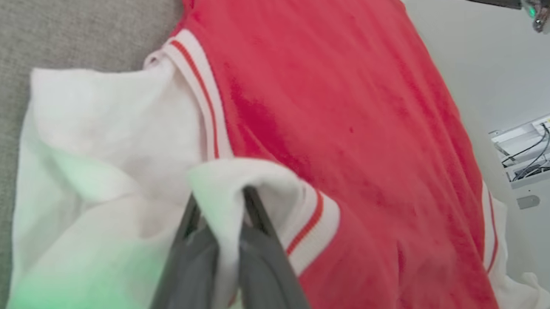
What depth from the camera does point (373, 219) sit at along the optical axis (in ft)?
0.69

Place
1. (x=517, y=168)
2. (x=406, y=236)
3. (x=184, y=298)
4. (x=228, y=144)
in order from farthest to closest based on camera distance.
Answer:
(x=517, y=168) > (x=406, y=236) > (x=228, y=144) > (x=184, y=298)

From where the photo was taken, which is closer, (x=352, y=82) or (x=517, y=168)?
(x=352, y=82)

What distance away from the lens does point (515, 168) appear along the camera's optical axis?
5.278 ft

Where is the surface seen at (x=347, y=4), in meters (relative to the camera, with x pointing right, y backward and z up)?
(0.055, -0.285, 0.116)

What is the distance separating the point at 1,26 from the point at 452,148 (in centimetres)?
33.7

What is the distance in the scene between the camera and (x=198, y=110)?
13.6 cm

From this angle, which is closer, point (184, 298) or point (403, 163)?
point (184, 298)

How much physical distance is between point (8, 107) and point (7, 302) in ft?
0.18

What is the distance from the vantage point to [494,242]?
341mm

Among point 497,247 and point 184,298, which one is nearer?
point 184,298

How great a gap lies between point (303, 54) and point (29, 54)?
143 mm

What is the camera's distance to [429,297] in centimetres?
24.9

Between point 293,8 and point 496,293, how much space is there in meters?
0.27

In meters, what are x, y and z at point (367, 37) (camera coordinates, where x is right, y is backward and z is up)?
(0.071, -0.291, 0.091)

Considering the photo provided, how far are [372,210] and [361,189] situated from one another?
14 mm

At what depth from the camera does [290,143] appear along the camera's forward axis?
17.4cm

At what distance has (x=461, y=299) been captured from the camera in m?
0.28

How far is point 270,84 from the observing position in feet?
0.58

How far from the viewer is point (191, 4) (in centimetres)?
15.6

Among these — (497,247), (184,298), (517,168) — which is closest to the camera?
(184,298)

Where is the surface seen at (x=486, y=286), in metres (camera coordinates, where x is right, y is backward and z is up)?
(0.154, -0.298, -0.096)

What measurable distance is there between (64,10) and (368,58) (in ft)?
0.70
